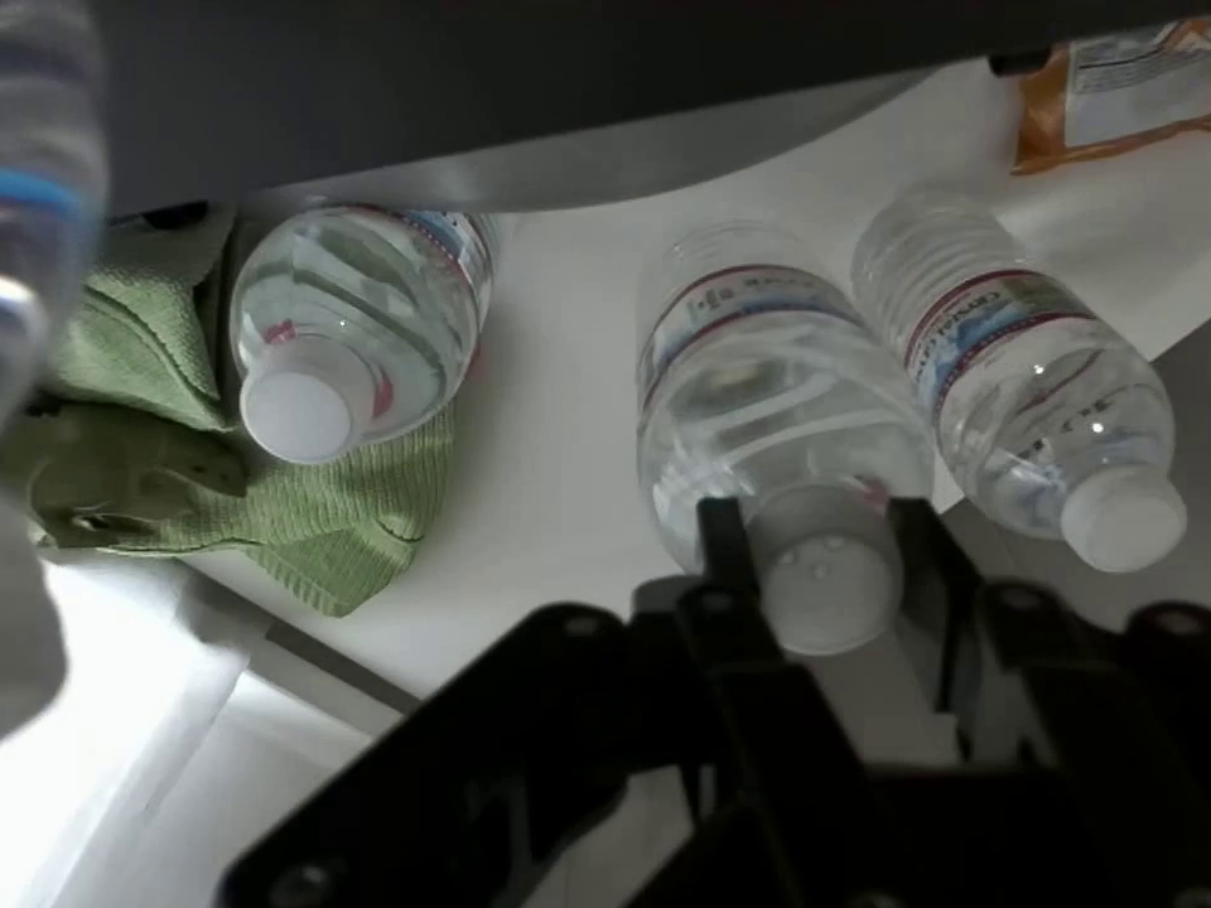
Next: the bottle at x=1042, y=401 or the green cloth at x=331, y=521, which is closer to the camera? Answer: bottle
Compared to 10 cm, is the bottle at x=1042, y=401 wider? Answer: nope
